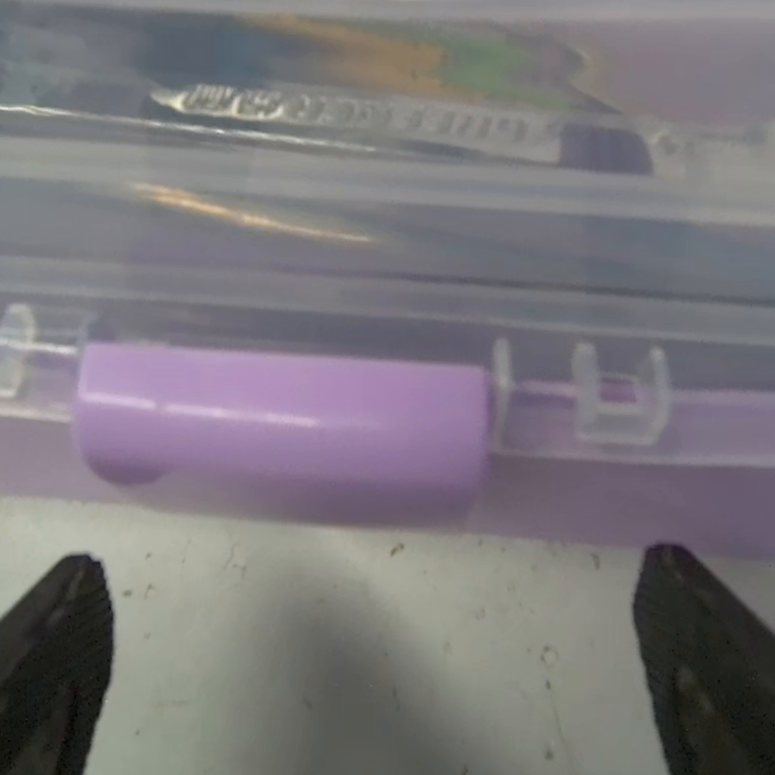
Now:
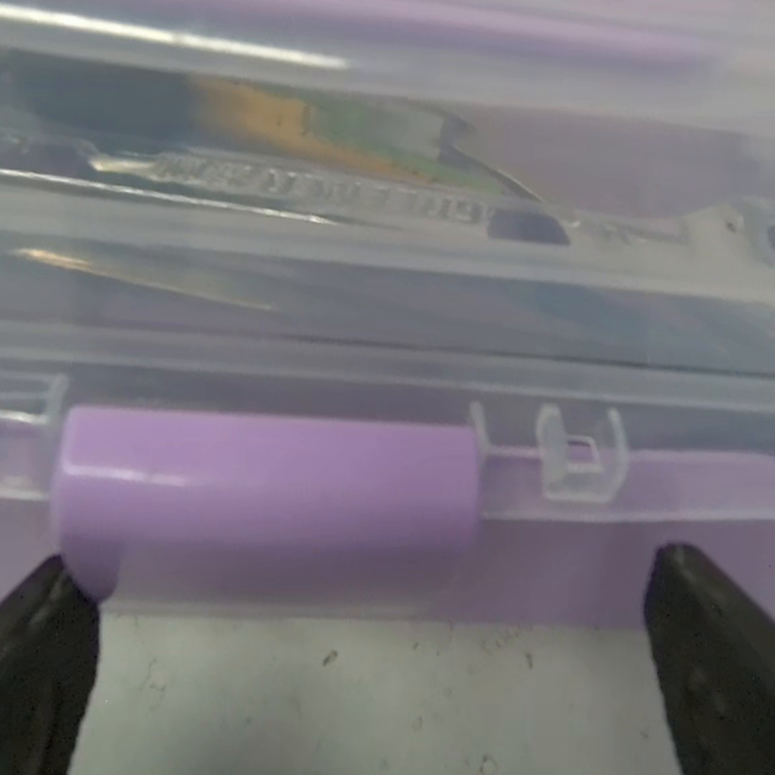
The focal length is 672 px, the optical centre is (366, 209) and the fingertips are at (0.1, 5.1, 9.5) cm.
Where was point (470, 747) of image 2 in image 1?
[532, 638]
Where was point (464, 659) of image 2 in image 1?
[528, 557]
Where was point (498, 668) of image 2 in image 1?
[563, 567]
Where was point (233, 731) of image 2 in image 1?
[308, 608]
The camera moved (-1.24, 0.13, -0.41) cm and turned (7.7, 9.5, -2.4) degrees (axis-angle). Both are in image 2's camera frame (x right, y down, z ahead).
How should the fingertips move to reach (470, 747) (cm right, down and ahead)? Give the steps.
Same point in image 1: (532, 638)
Lens distortion: small
With the camera's turn undone = (532, 638) rotated by (-7.7, -9.5, 2.4) degrees = (407, 769)
Parallax in x = 407 - 470 = -63 px
Pixels from centre = 407 - 366 = 41 px
Depth = (focal length * move right - pixels from centre * move ahead) / parallax = (672 * (-1.24) - 41 * (-0.41)) / (-63) = (-833.28 - (-16.81)) / (-63) = -816.47 / (-63) = 13.0 cm
Right of the camera ≈ 2.0 cm
Down from the camera ≈ 9.7 cm
Offset = (right, down, depth) - fingertips = (2.0, 9.7, 13.0) - (0.1, 5.1, 9.5) = (1.9, 4.6, 3.5) cm
Between the fingers? no
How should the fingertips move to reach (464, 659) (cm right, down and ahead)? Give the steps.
Same point in image 1: (528, 557)
Lens distortion: small
With the camera's turn undone = (528, 557) rotated by (-7.7, -9.5, 2.4) degrees = (405, 675)
Parallax in x = 405 - 464 = -59 px
Pixels from centre = 405 - 366 = 39 px
Depth = (focal length * move right - pixels from centre * move ahead) / parallax = (672 * (-1.24) - 39 * (-0.41)) / (-59) = (-833.28 - (-15.99)) / (-59) = -817.29 / (-59) = 13.9 cm
Right of the camera ≈ 2.0 cm
Down from the camera ≈ 8.7 cm
Offset = (right, down, depth) - fingertips = (2.0, 8.7, 13.9) - (0.1, 5.1, 9.5) = (1.9, 3.6, 4.4) cm
Between the fingers? no
